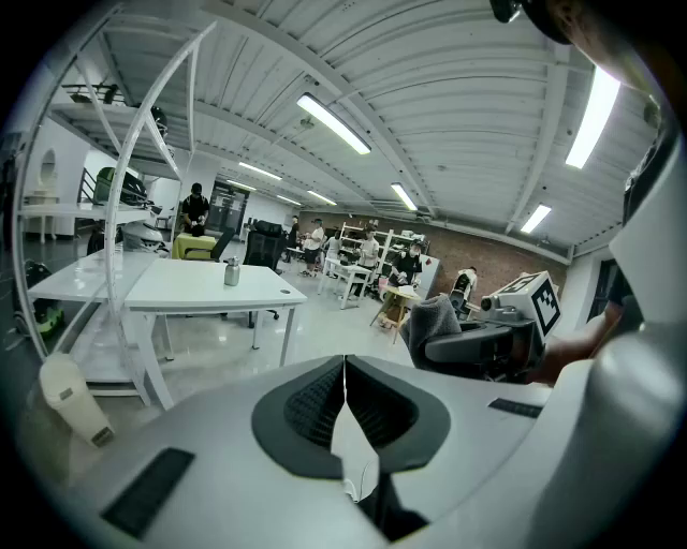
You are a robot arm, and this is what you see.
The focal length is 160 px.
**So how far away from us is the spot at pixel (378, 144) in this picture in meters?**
Approximately 1.95 m.

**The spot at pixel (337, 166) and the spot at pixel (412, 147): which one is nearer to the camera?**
Pretty sure it's the spot at pixel (412, 147).

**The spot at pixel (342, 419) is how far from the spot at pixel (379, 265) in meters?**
I'd say 4.31 m.

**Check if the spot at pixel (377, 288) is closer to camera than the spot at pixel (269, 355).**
No.

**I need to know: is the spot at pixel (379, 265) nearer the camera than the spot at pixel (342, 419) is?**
No.

